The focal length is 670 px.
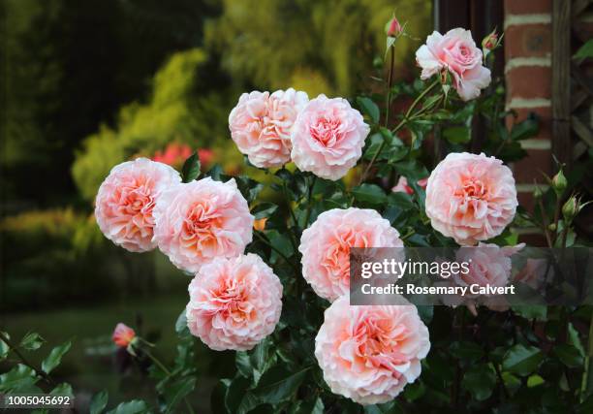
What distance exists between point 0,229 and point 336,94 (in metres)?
1.33

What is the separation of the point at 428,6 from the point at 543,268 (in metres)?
1.33

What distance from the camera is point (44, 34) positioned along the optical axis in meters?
2.51

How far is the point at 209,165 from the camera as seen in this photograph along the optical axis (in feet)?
7.93

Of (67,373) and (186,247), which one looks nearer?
(186,247)

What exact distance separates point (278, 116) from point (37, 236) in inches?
70.9

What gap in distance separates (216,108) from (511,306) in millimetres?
1623

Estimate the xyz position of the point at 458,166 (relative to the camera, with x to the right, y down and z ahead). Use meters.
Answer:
(0.20, -0.05, 0.84)

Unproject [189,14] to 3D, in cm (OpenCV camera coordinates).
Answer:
(-39, -71, 245)

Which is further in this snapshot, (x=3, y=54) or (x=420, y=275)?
(x=3, y=54)

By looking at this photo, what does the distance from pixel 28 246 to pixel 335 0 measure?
1.43m

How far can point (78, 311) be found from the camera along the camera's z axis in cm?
245

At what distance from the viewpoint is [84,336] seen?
2.46 metres

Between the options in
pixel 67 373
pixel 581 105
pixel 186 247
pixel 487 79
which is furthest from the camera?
pixel 67 373

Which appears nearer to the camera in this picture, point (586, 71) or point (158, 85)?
point (586, 71)

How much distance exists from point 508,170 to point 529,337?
43 cm

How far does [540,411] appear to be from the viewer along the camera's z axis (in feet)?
3.36

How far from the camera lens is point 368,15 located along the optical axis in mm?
2260

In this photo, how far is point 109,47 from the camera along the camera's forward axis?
2.50 m

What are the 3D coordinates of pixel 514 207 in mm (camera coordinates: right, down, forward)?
(274, 1, 838)

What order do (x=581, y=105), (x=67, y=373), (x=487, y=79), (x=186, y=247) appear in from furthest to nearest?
(x=67, y=373)
(x=581, y=105)
(x=487, y=79)
(x=186, y=247)

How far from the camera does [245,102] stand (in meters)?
0.96

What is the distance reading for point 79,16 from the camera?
98.5 inches
